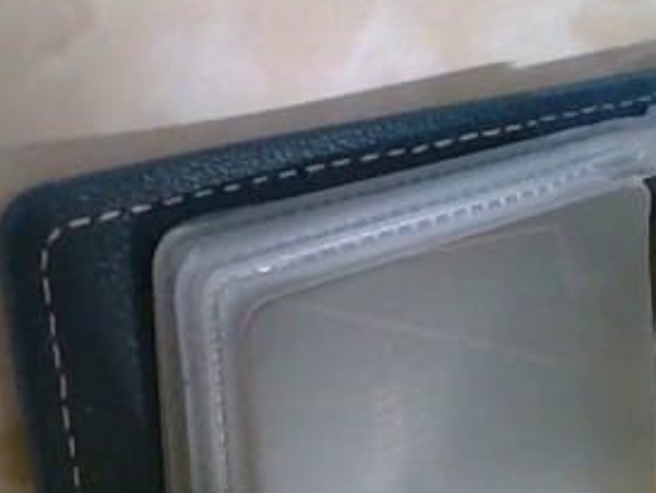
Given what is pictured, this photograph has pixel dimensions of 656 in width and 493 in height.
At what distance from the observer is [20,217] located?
0.074 meters

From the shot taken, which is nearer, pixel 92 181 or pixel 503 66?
pixel 92 181

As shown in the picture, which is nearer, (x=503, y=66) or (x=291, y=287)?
(x=291, y=287)

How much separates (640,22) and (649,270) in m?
0.028

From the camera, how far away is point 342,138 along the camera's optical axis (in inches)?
3.55

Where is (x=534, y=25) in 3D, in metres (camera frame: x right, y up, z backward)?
(0.022, 0.023, -0.104)

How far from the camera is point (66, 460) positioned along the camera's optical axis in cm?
7.9

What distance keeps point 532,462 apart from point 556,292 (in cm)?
1.9

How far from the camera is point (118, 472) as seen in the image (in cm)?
8.2

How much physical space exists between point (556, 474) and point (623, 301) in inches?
0.81

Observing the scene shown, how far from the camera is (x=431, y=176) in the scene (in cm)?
9.2

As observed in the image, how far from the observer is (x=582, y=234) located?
10.1 centimetres

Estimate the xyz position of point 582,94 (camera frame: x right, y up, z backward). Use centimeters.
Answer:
(2.8, 1.7, -10.8)

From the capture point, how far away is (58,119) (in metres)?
0.076

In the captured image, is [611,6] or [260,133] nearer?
[260,133]

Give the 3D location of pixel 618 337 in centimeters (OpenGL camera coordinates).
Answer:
(3.2, -1.0, -10.8)

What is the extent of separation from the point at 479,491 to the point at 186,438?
36mm

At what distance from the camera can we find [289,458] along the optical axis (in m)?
0.087

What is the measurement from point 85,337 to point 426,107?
0.140 feet

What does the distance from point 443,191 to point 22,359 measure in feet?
0.136

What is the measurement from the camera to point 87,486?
0.081 meters
